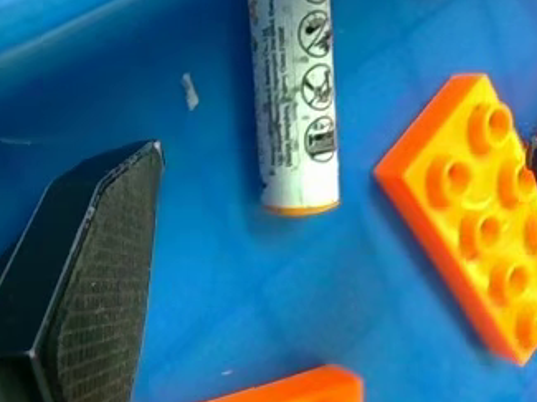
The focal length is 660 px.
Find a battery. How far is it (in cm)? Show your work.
Location: (288, 71)
Opposite edges: (253, 73), (332, 68)
Apparent span = √((332 - 253)² + (73 - 68)²) = 79 px
Real span ≈ 1.3 cm
Distance = focal length · real span / apparent span = 660 · 1.3 / 79 = 10.9 cm
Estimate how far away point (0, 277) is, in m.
0.064
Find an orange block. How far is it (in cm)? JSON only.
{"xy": [473, 209], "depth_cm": 13.3}
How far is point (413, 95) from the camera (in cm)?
13.6
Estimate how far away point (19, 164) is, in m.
0.092
